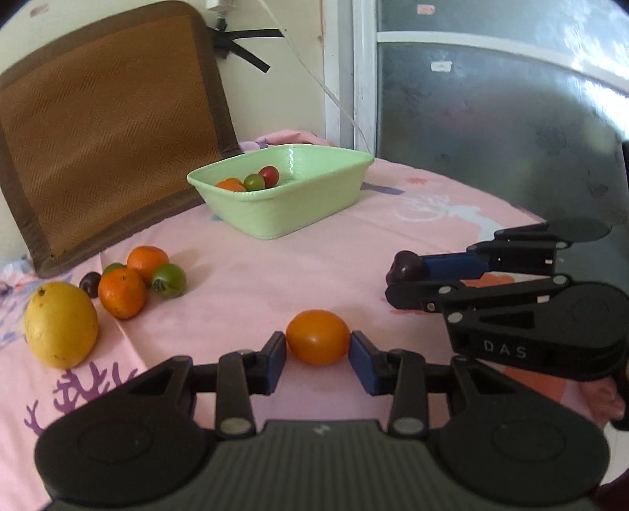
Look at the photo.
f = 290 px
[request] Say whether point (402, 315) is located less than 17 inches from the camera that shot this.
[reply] yes
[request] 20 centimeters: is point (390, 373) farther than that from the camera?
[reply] no
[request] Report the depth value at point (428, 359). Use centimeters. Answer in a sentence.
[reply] Point (428, 359) sits 15.9 centimeters from the camera.
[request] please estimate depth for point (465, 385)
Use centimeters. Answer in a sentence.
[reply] Relative to the camera, point (465, 385) sits at a depth of 7.5 centimeters.
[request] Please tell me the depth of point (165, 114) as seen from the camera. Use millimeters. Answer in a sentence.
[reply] The depth of point (165, 114) is 352 millimeters.
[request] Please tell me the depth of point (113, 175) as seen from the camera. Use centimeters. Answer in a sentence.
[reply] In this image, the depth of point (113, 175) is roughly 33.5 centimeters.
